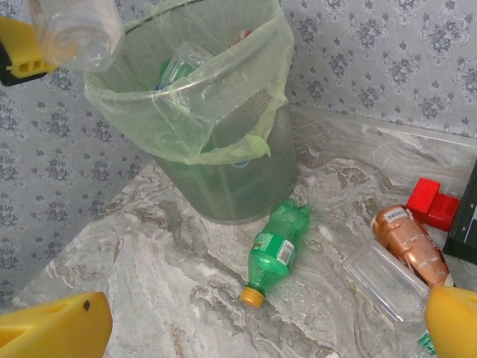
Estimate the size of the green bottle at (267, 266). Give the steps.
Actual size: about 16.0 cm
Edges: (251, 305), (294, 202)
Size in pixels = sqrt((294 - 251)^2 + (305 - 202)^2) = 112 px
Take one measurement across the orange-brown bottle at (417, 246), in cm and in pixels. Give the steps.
Actual size: about 4.7 cm
Edges: (402, 261), (429, 236)
Size in pixels = sqrt((429 - 402)^2 + (261 - 236)^2) = 37 px
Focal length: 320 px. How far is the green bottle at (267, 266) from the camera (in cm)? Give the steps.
Distance from the camera = focal length * actual size / size in pixels = 320 * 16.0 / 112 = 45.7 cm
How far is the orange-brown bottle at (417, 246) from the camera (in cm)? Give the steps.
Distance from the camera = focal length * actual size / size in pixels = 320 * 4.7 / 37 = 40.6 cm
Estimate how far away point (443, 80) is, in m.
0.53
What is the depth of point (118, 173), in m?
0.73
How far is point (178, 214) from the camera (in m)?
0.60
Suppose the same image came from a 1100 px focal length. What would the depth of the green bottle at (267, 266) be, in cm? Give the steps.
Distance from the camera = focal length * actual size / size in pixels = 1100 * 16.0 / 112 = 157.1 cm
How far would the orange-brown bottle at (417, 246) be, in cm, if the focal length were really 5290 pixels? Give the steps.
Distance from the camera = focal length * actual size / size in pixels = 5290 * 4.7 / 37 = 672.0 cm
